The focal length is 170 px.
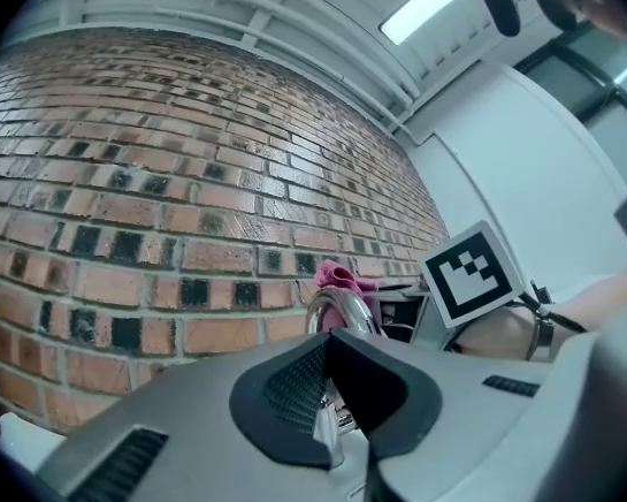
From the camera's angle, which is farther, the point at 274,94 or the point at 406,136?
the point at 406,136

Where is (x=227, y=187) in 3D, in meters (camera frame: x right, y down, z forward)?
(-0.175, -0.127, 0.320)

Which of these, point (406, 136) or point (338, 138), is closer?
point (338, 138)

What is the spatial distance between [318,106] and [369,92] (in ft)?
3.975

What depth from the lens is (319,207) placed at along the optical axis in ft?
1.448

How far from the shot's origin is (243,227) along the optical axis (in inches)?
12.21

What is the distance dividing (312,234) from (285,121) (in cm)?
45.2

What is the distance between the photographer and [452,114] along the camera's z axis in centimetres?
108.5

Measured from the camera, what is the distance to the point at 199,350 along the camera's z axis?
0.202 m

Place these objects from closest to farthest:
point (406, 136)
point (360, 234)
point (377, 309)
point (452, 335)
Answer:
1. point (452, 335)
2. point (377, 309)
3. point (360, 234)
4. point (406, 136)

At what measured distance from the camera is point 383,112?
1235 millimetres

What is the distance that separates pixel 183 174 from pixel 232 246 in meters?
0.177

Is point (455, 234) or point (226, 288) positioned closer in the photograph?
point (226, 288)

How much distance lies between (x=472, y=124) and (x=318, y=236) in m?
1.836

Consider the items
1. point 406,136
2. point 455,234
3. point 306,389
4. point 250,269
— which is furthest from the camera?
point 406,136

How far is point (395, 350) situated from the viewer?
0.237ft

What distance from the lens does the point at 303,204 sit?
1.364 feet

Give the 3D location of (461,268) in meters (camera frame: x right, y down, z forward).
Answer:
(0.111, 0.014, 0.104)

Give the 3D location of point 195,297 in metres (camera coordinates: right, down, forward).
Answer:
(-0.175, 0.069, 0.227)

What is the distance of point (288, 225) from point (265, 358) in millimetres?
314

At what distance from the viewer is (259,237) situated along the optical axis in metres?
0.320

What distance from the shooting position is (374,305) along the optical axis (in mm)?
167

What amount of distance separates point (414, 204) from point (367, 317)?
1.030 meters
